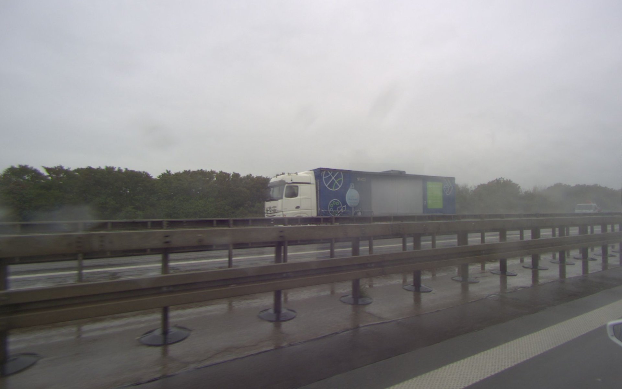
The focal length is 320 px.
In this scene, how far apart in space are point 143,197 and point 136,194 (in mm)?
704

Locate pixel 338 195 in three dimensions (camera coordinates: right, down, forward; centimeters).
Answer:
(164, -9, 2117)

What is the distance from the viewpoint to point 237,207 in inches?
1077

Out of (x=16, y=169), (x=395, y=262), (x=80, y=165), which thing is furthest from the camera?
(x=80, y=165)

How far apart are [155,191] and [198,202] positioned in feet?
10.9

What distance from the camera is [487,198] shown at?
48541 mm

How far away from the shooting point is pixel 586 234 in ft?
26.7

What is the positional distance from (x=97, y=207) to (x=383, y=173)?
20.6 metres

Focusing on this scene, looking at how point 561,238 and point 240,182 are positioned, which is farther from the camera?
point 240,182

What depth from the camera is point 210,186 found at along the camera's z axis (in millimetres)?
27855

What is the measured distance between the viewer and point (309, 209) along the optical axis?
19892 mm

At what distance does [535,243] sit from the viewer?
684 centimetres

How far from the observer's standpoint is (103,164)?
23.9 metres

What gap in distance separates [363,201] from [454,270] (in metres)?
16.1

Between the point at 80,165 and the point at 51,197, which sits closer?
the point at 51,197

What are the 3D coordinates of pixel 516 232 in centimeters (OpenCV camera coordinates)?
(834, 140, 1312)

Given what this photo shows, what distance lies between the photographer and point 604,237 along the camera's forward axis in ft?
28.3

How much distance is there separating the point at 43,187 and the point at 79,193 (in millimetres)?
2167

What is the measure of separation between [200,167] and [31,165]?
443 inches

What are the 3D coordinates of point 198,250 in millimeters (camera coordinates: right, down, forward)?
(-1278, 572, 3538)

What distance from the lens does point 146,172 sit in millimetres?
26061

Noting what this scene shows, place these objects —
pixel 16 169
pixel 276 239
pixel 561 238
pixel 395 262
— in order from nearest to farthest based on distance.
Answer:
pixel 276 239 < pixel 395 262 < pixel 561 238 < pixel 16 169

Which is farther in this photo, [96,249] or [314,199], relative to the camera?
[314,199]
